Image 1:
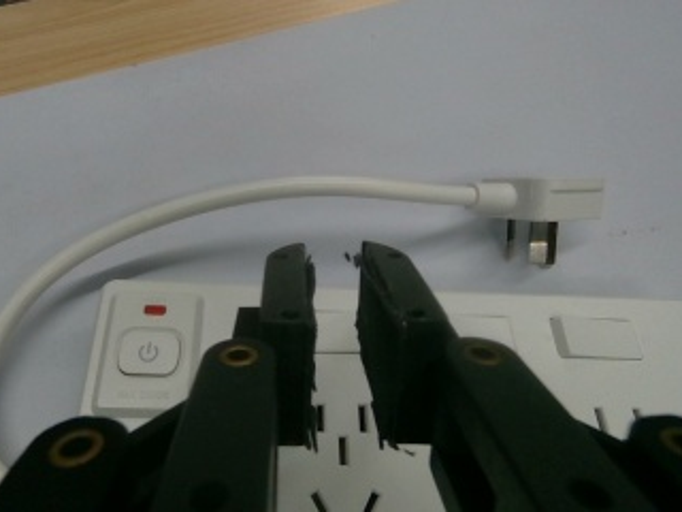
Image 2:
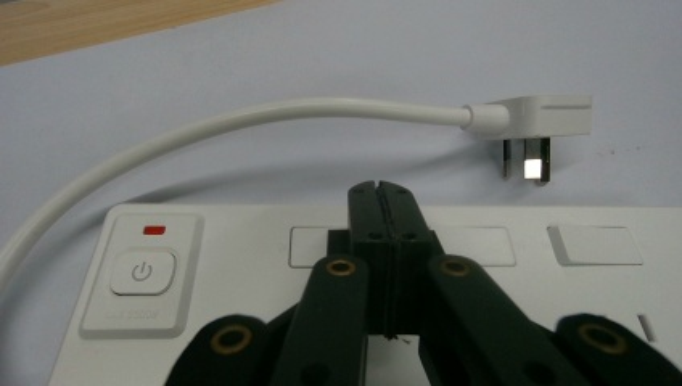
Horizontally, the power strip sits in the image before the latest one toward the right.
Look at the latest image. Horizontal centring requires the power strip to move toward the right.
